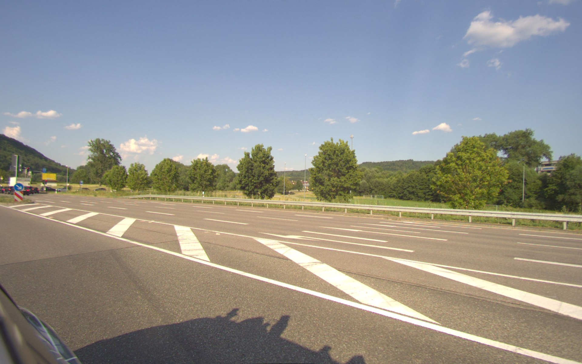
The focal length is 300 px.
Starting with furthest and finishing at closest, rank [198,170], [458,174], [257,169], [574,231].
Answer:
[198,170], [257,169], [458,174], [574,231]

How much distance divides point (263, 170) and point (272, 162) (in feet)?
7.57

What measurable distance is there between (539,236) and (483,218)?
7122mm

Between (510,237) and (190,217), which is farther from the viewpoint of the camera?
(190,217)

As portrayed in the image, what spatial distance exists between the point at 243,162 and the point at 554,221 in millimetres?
37692

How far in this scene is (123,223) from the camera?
384 inches

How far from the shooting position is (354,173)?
3744 centimetres

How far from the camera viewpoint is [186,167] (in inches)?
2272

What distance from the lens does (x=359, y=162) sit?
38.6m

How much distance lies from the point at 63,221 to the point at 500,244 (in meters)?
13.5

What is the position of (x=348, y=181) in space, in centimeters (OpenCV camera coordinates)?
(761, 3, 3695)

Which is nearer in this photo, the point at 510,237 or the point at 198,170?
the point at 510,237

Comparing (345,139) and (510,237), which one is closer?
(510,237)

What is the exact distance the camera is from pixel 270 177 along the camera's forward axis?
1894 inches

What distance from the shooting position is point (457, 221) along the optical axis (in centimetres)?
1675

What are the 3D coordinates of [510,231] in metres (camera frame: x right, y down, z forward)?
(8.98, 1.97, 12.16)

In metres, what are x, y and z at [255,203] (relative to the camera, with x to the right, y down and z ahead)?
(-2.80, 2.00, 27.34)

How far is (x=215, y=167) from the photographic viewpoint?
198 feet

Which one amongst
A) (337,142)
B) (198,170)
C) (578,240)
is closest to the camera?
(578,240)

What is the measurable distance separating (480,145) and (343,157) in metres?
14.6

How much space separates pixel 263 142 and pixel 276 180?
263 inches

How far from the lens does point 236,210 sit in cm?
1843

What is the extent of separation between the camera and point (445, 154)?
95.8ft
